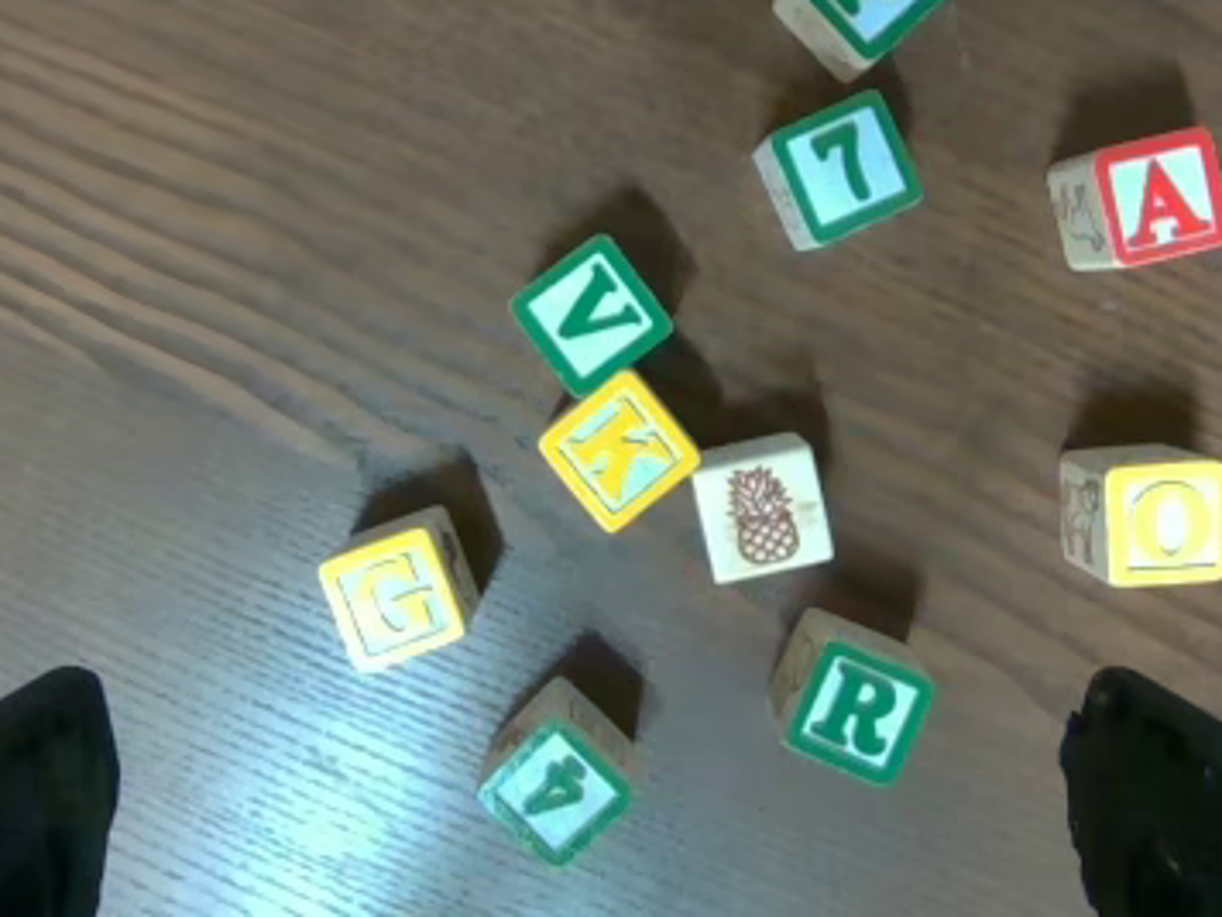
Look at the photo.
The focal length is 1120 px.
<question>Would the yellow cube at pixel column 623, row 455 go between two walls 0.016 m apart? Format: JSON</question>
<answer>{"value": false}</answer>
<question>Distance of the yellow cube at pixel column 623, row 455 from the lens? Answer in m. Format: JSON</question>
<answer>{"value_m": 0.277}</answer>
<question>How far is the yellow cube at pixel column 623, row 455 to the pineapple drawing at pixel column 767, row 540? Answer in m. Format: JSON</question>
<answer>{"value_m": 0.042}</answer>
